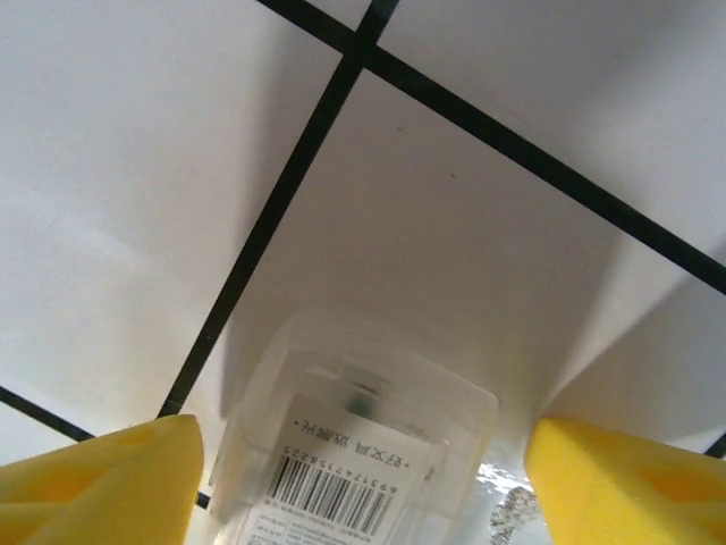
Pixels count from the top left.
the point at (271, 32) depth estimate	2.9 in
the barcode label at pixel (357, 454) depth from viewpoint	3.2 in
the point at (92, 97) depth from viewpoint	3.2 in
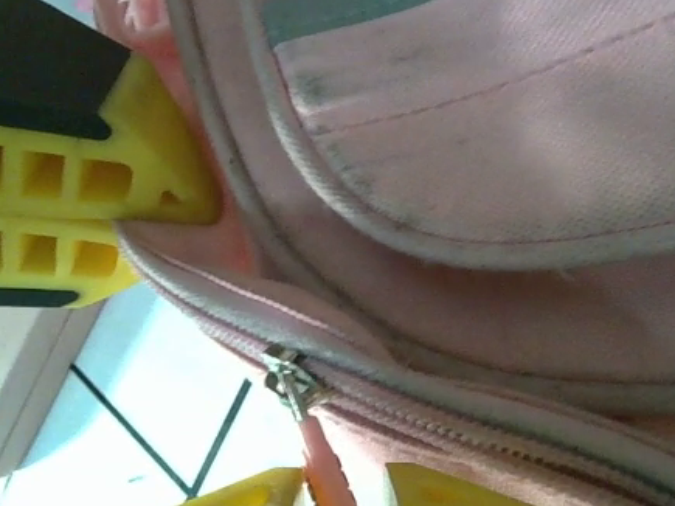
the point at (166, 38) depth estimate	5.9 in
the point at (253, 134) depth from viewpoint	5.1 in
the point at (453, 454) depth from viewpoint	3.8 in
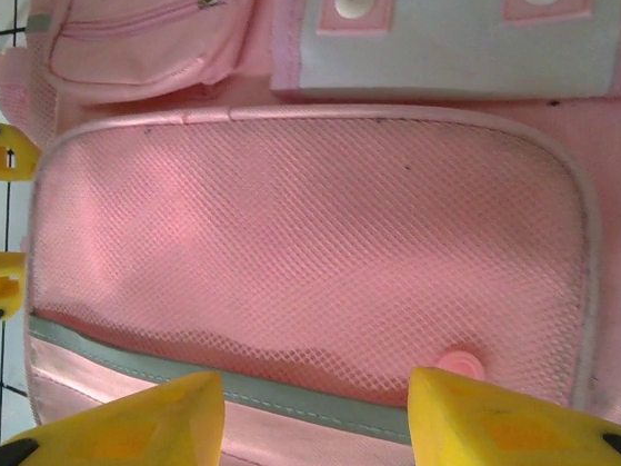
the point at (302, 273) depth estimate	5.7 in
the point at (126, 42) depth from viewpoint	7.9 in
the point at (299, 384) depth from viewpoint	5.7 in
